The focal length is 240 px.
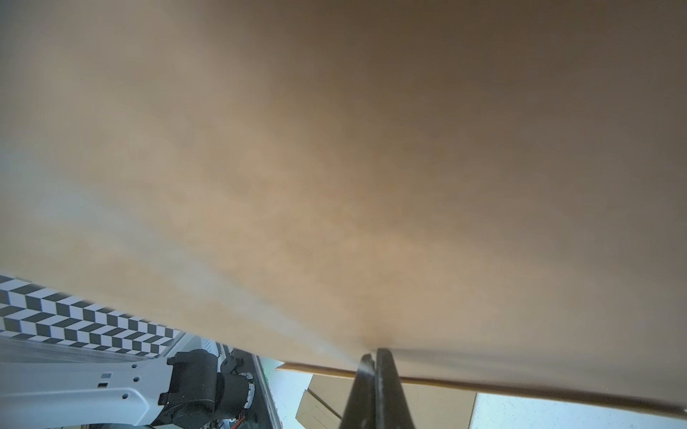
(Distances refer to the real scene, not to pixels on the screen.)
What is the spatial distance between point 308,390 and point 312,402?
0.02 meters

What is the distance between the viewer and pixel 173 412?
325 mm

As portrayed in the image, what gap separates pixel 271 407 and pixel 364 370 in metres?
0.43

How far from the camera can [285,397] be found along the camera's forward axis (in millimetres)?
404

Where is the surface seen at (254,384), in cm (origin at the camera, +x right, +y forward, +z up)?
(-18.7, 43.0, -27.0)

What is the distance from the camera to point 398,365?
0.12 m

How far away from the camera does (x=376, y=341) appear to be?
9.4cm

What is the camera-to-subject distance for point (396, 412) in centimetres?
6.4

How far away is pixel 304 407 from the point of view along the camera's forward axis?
37.0 cm

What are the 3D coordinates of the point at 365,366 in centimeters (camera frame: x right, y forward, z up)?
(0.2, 8.1, -4.5)

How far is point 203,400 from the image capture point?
34.0 cm

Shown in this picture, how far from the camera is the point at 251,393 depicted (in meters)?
0.42

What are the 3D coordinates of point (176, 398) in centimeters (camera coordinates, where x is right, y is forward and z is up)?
(-24.7, 32.4, -22.1)

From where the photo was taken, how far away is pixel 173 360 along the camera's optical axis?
0.35 m

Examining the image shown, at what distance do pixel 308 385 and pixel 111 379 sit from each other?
251 mm

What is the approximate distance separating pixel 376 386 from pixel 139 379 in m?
0.41
